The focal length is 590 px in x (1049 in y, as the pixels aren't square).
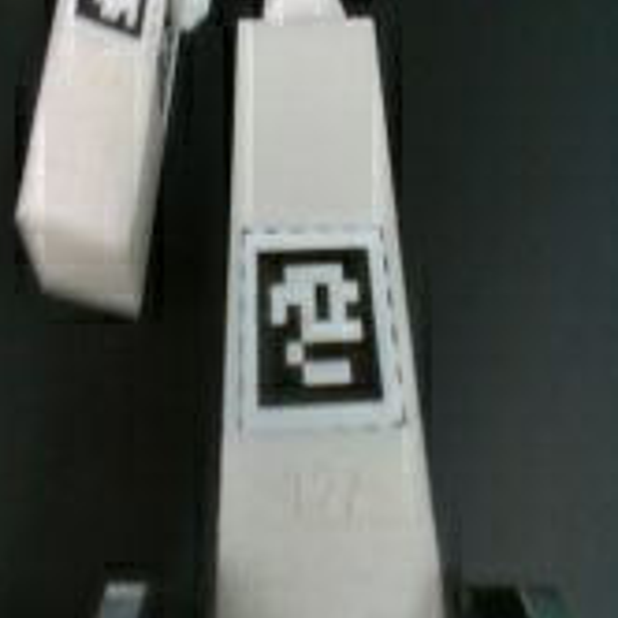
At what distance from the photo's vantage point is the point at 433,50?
0.236 m

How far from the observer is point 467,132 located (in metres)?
0.231

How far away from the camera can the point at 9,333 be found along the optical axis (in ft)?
0.606

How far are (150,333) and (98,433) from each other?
24 mm

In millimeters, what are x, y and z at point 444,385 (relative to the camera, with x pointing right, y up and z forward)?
(48, -15, 208)

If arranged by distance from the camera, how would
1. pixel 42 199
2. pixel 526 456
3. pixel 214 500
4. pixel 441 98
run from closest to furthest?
pixel 42 199 → pixel 214 500 → pixel 526 456 → pixel 441 98

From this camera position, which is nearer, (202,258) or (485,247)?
(202,258)

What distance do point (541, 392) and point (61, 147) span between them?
0.548 feet

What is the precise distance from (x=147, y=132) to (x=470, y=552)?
0.130 meters

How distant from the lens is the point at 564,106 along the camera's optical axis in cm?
24.2

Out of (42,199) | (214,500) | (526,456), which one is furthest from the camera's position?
(526,456)

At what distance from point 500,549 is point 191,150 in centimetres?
13.2

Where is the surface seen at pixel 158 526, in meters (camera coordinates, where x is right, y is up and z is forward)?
(-0.047, -0.038, 0.182)

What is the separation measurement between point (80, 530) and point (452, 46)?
17.1 cm

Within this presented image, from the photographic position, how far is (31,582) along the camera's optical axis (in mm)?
172

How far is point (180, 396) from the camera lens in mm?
190

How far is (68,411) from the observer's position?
183 millimetres

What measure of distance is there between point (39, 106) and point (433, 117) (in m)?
0.140

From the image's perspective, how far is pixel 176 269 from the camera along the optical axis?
19.9 centimetres

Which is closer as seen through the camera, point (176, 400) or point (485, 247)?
point (176, 400)

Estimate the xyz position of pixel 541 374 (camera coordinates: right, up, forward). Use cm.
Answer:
(8.4, -1.3, 21.6)

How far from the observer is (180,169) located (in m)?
0.206
